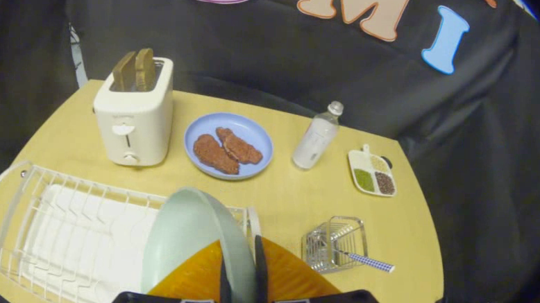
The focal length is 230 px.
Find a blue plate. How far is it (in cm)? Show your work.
Location: (250, 131)
Edge pixels: (184, 146), (272, 146)
Span in the image = 272 - 184 = 88 px
Actual span ≈ 20.4 cm
Depth = focal length * actual span / span in the image = 230 * 20.4 / 88 = 53.3 cm
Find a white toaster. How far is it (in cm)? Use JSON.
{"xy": [132, 112], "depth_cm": 32.7}
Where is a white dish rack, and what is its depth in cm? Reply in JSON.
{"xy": [77, 223], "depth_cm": 29.7}
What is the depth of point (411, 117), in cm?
70.8
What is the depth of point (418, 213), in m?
0.519
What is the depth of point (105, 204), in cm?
34.3
